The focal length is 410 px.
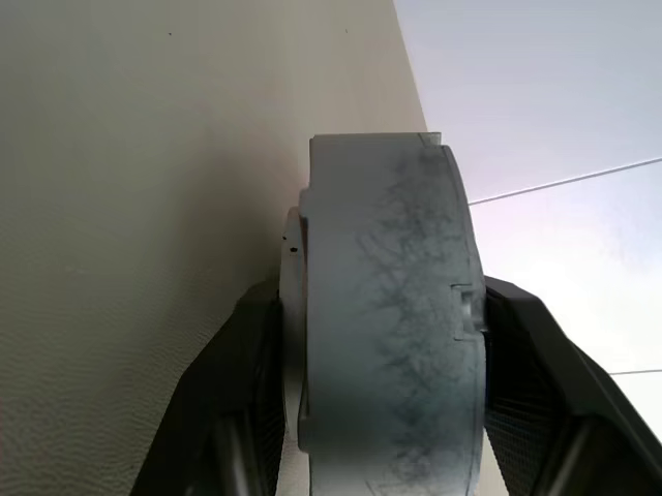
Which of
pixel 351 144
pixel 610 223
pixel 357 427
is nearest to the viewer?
pixel 357 427

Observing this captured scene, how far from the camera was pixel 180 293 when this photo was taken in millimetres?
88

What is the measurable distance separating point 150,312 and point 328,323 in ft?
0.12

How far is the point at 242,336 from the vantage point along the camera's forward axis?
0.07m

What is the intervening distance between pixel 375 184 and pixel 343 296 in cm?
2.5

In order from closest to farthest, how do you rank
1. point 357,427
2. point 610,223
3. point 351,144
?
point 357,427 < point 351,144 < point 610,223

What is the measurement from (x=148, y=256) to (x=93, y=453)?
0.04 metres

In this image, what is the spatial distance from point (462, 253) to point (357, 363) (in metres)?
0.03

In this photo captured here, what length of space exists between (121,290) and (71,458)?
0.095 ft

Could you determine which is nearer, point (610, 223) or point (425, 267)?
point (425, 267)

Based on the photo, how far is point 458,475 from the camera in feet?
0.23

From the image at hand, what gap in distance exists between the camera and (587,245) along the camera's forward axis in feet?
2.36

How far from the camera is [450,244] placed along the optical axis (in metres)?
0.07

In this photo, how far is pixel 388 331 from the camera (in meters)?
0.07

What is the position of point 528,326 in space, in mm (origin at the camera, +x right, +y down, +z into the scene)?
(33, 12, 69)

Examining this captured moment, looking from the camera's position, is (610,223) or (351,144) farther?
(610,223)

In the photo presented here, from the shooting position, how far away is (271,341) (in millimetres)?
72

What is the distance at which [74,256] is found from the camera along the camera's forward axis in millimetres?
74

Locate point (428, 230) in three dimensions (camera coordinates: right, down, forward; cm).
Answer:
(1.7, -0.4, 7.5)

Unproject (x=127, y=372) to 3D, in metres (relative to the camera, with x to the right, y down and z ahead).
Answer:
(-0.038, 0.022, 0.075)

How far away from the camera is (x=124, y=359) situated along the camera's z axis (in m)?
0.07

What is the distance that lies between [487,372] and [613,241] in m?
0.78
